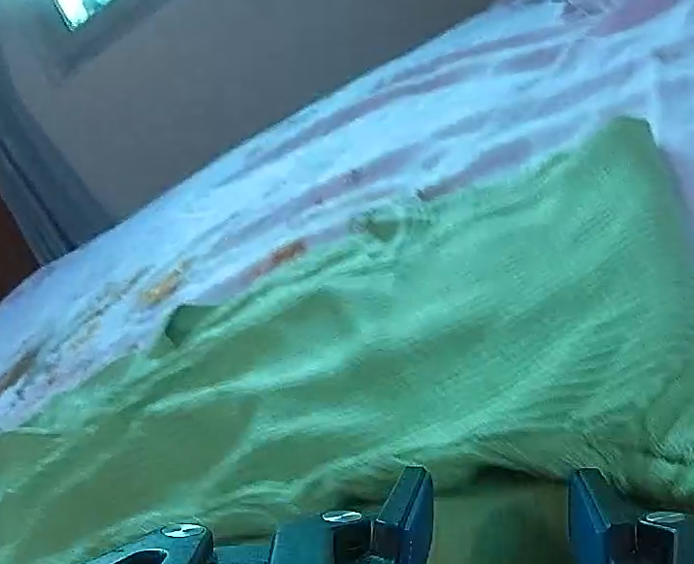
[request] Find the depth of the point at (326, 314). Roughly is fine.
[reply] About 12 inches.
[request] Need the camera-distance difference: the point at (60, 153) minus the point at (527, 1). Roughly is fine.
[reply] 47 inches farther.
[request] Order the point at (219, 283) and the point at (217, 212) by distance to the camera: which is closest?
[reply] I'd say the point at (219, 283).
[request] The point at (532, 270) — depth? Roughly is fine.
[reply] I'd estimate 9 inches.
[request] Depth of the point at (224, 465) from the viewer? Roughly is fine.
[reply] 9 inches.
[request] distance the point at (527, 1) and the point at (532, 270)
Roughly is fine.
[reply] Around 28 inches, point to point.
